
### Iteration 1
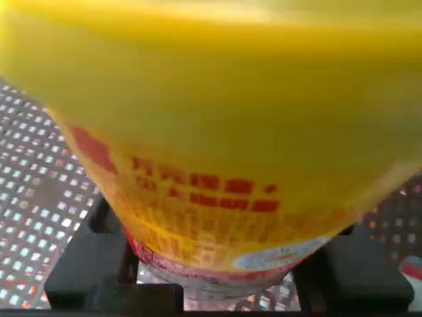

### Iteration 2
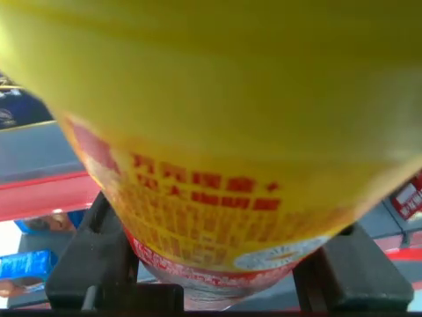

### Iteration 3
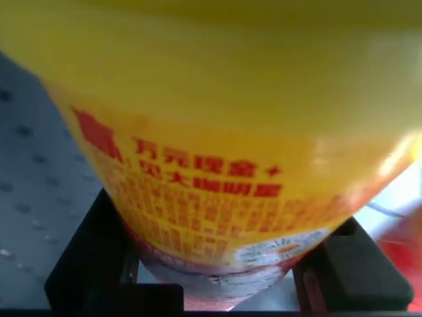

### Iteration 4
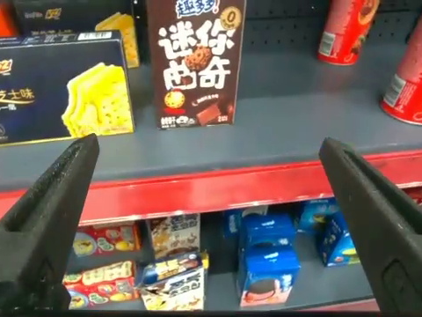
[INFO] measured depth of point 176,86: 0.30 m
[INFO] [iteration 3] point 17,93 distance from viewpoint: 0.14 m
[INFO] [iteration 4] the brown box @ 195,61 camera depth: 0.29 m
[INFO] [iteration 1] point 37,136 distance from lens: 0.26 m
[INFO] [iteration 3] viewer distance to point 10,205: 0.16 m
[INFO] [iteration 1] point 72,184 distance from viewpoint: 0.25 m
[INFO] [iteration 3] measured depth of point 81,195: 0.22 m
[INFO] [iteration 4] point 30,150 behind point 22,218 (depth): 0.21 m
